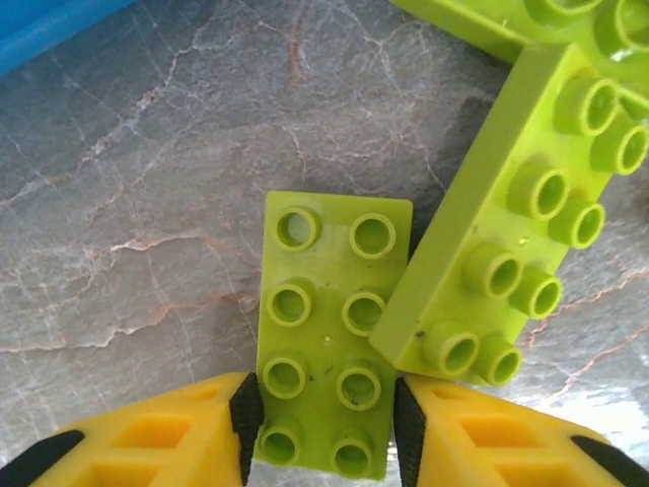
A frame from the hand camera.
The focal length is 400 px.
(1) What's the horizontal offset of the olive-green lego at (609, 29) from the tool tip in this view in millimeters?
Solution: Right: 54 millimetres
(2) Is the green lego at (558, 134) within a radius of 50 millimetres around the gripper fingertips?
Solution: No
(3) up/down in my cam frame to face the olive-green lego at (609, 29)
Solution: Up
